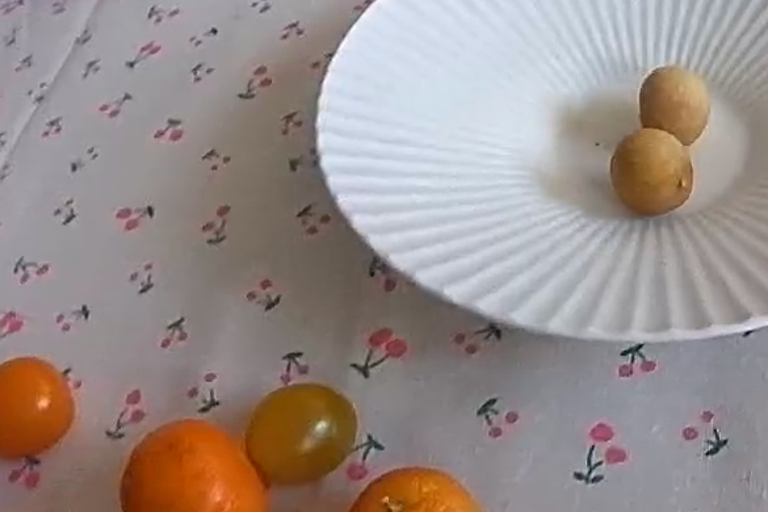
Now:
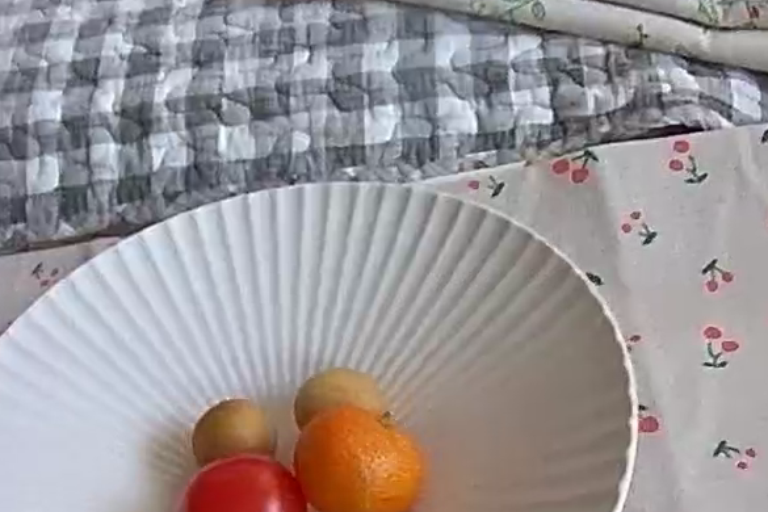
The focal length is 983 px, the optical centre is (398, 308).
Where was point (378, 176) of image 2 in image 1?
out of view
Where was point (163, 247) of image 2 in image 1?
out of view
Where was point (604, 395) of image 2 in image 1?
out of view
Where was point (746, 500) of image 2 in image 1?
out of view
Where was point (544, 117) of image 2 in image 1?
out of view
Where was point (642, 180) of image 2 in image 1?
out of view
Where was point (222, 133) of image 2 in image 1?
out of view
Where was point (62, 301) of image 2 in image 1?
out of view
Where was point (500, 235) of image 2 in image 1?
out of view
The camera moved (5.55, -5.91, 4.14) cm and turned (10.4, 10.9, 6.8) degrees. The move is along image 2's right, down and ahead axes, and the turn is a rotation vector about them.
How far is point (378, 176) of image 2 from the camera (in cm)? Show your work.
Same point in image 1: out of view, so can't triangulate
Estimated depth ≈ 39.3 cm
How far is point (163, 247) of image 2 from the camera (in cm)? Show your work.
Same point in image 1: out of view, so can't triangulate
Estimated depth ≈ 34.9 cm
